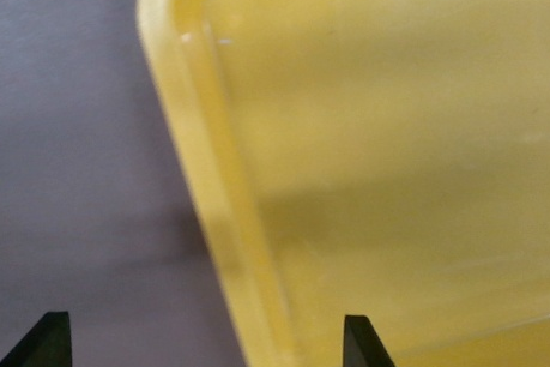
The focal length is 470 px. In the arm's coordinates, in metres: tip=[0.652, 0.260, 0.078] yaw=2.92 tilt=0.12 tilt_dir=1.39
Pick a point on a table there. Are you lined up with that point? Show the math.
Table there: at (36, 131)
Going straight down, the gripper lands at: (217, 260)
Gap right in the image: about -0.089 m
Gap up in the image: about 0.057 m
Image right, in the arm's axes = (cos(yaw), sin(yaw)) = (cos(2.92), sin(2.92)) = (-0.976, 0.220)
Image up, in the arm's axes = (-sin(yaw), cos(yaw)) = (-0.220, -0.976)
Move = gap right * image right + gap up * image up = -0.089 * (-0.976, 0.220) + 0.057 * (-0.220, -0.976) = (0.074, -0.075) m
Goal = tip + move = (0.652, 0.260) + (0.074, -0.075) = (0.726, 0.185) m
Distance to move = sqrt(0.074^2 + (-0.075)^2) = 0.105 m
Lined up (within 0.02 m)? 0.105 >= 0.02, so no
